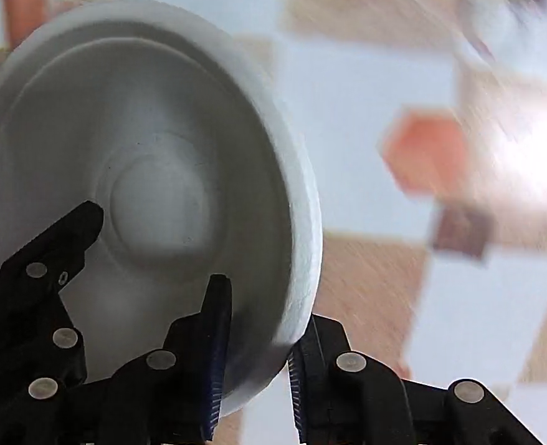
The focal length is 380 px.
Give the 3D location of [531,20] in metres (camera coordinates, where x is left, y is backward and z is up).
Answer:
(-0.096, -0.103, 0.070)

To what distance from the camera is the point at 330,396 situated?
0.242 feet

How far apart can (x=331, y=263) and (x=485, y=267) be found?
6.1cm

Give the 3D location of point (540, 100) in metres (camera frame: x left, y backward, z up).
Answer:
(-0.099, -0.111, 0.042)

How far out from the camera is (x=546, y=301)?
0.431 ft

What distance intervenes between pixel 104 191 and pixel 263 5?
89 millimetres

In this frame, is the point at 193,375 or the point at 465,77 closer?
the point at 193,375

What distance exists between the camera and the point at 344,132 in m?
0.126

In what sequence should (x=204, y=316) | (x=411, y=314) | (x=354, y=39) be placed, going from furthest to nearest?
(x=411, y=314)
(x=354, y=39)
(x=204, y=316)

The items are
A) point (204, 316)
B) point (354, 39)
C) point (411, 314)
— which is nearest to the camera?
point (204, 316)

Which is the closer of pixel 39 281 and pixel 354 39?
pixel 39 281

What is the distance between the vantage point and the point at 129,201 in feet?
0.442

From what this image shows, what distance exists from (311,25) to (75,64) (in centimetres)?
7.8

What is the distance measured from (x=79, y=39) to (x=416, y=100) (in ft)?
0.351

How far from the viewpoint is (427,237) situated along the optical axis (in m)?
0.132

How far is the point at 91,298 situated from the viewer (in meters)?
0.136

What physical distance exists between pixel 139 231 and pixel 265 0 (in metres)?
0.096

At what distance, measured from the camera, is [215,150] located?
0.405 ft

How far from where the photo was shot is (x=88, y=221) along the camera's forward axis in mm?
116

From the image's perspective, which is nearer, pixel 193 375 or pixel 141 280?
pixel 193 375

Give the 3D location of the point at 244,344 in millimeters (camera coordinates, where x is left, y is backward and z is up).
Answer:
(8, -106, -35)

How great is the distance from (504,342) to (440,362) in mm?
30

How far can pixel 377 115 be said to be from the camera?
123 millimetres
